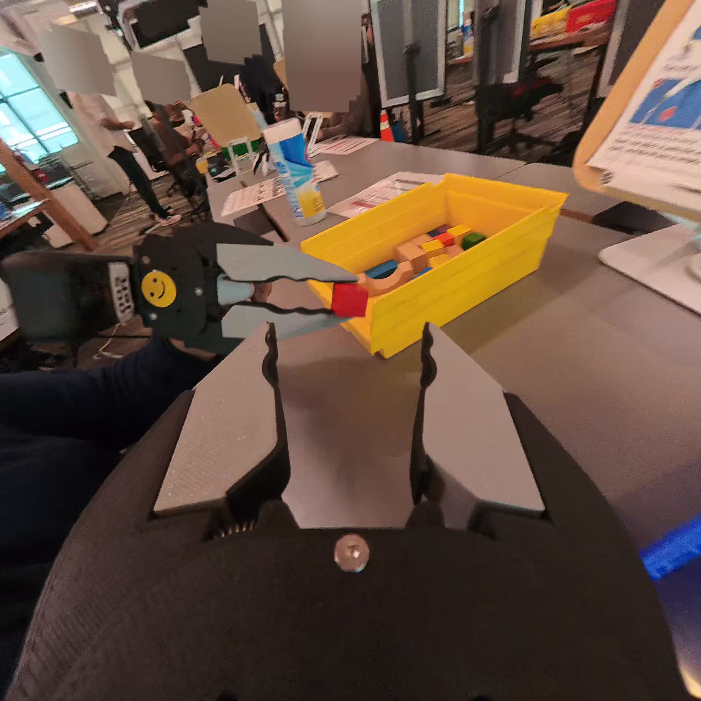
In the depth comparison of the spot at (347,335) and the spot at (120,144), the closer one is the spot at (347,335).
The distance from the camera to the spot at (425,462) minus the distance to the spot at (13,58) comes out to -4321mm.
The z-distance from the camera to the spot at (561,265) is 420mm.
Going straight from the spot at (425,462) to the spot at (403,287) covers 253mm.
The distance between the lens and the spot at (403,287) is 304mm.
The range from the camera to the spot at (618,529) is 57mm.
